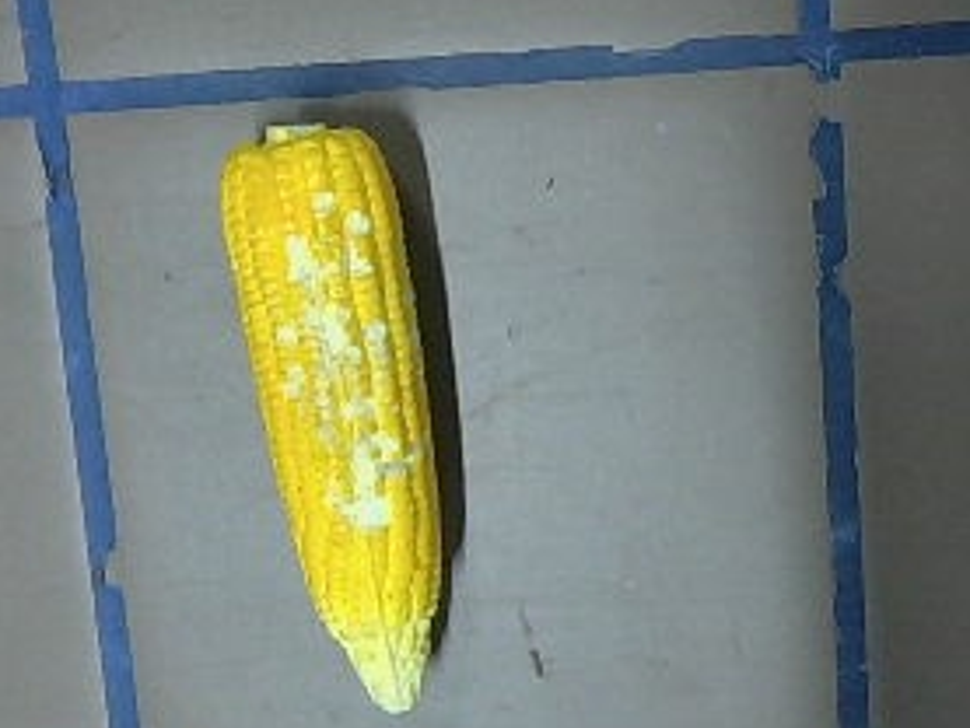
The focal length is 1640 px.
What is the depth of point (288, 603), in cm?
53.1
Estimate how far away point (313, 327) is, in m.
0.46
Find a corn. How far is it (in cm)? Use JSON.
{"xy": [309, 215], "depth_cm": 45.8}
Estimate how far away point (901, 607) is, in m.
0.53
